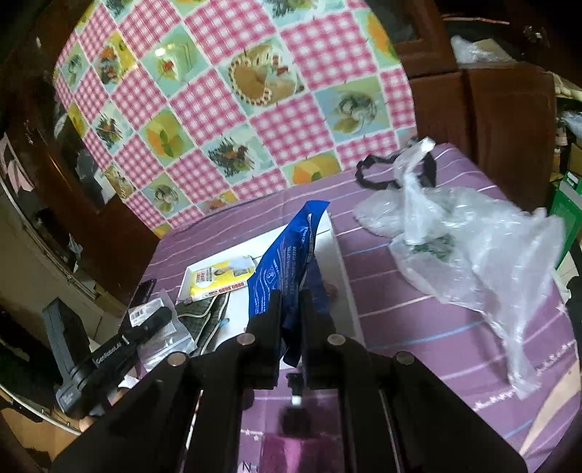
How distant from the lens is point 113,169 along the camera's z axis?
0.45 m

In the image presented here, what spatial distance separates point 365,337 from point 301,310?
5.57 inches

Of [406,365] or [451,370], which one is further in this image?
[451,370]

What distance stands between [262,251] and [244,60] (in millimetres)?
324

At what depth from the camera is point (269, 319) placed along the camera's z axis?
0.09 m

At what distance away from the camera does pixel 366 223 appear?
0.27 m

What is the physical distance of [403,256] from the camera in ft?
0.70

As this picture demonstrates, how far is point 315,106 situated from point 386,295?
1.051 ft

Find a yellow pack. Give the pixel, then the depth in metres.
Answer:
[218, 282], 0.294 metres

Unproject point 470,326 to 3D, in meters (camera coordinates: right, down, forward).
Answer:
(0.174, 0.083, 0.149)

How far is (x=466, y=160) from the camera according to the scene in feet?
0.92

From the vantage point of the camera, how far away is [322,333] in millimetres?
82

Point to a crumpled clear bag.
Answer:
(473,251)

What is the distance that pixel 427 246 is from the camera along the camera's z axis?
19.6 cm

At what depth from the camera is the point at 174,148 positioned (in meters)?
0.41

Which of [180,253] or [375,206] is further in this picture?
[180,253]

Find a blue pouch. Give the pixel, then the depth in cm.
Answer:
(287,262), 12.5 cm

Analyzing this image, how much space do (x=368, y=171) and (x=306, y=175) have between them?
13.4 cm

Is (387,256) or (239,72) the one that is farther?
(239,72)

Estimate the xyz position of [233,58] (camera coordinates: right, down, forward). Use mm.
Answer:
(-90, -299, 269)
